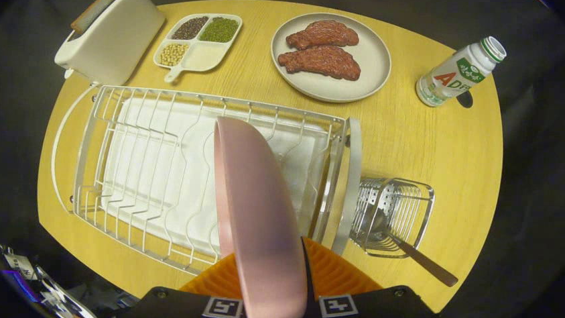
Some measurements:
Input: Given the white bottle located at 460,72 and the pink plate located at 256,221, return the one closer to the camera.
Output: Closer: the pink plate
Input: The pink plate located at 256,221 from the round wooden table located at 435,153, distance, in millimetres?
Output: Looks like 362 millimetres.
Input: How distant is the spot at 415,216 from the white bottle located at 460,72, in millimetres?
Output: Around 259 millimetres.
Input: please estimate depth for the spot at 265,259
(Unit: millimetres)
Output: It's 72 millimetres away.
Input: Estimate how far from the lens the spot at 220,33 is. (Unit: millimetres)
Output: It's about 344 millimetres away.
